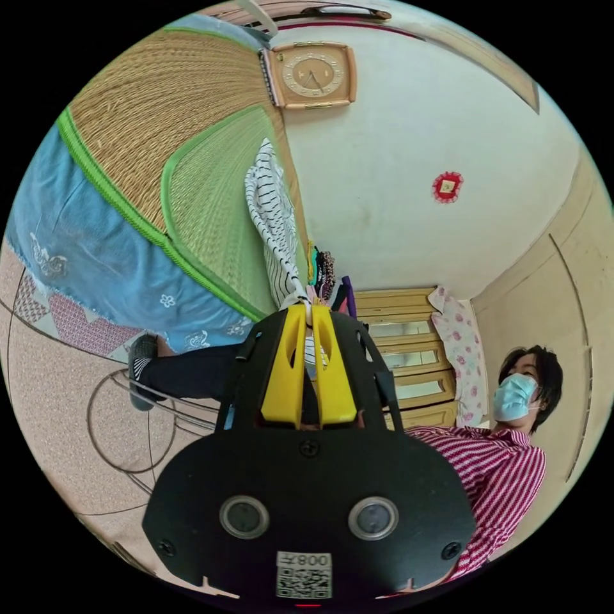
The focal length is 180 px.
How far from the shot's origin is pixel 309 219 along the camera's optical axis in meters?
1.185

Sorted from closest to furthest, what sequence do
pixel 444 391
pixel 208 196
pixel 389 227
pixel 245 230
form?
pixel 208 196 → pixel 245 230 → pixel 389 227 → pixel 444 391

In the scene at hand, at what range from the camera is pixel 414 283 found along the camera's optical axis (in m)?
1.927

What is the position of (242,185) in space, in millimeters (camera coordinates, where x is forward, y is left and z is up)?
(300, 136, 262)

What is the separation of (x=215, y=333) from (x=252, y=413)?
1.034 feet

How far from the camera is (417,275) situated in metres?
1.765

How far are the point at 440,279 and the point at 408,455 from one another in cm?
240.5

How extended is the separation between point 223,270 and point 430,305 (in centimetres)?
224.1

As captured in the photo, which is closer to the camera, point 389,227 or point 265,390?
point 265,390

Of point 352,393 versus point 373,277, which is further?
point 373,277

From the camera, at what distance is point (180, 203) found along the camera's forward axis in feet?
0.471

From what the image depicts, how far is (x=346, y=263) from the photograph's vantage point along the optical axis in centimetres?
164.4

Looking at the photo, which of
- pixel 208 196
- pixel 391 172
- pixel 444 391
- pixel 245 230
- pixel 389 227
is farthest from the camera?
pixel 444 391

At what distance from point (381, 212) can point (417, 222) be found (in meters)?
0.330

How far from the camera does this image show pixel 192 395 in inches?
13.13

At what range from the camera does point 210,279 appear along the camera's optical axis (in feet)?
0.673

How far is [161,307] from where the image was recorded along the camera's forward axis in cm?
18.6

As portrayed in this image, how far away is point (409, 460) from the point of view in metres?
0.040

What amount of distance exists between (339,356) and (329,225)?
1.333 meters

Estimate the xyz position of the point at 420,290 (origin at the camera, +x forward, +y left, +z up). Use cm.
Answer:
(194.4, -137.5, 26.6)

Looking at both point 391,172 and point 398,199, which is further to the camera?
point 398,199

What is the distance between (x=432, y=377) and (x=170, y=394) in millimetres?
2138

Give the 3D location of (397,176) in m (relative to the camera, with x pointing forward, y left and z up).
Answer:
(0.816, -0.535, 0.815)
